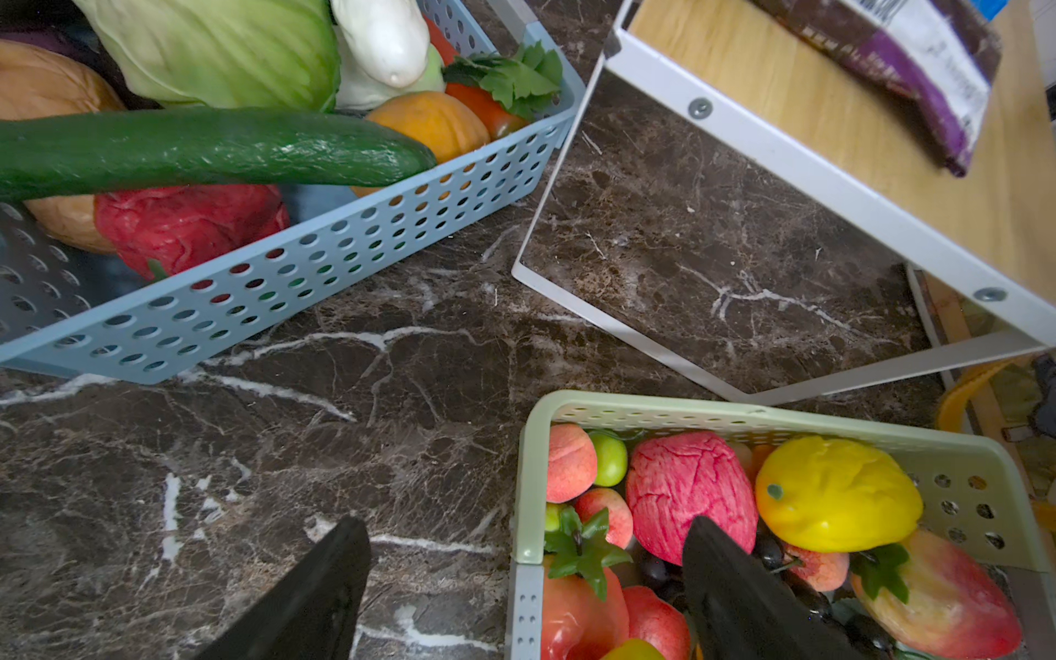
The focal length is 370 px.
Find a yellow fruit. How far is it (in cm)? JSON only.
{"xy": [837, 498], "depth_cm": 17.0}
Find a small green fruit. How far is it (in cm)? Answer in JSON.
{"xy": [610, 447], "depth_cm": 21.6}
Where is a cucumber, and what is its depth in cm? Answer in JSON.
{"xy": [130, 161], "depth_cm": 14.8}
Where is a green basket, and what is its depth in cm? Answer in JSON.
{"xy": [940, 459], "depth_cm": 23.6}
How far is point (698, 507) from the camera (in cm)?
18.3
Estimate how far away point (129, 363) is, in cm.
16.9
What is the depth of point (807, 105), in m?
0.133
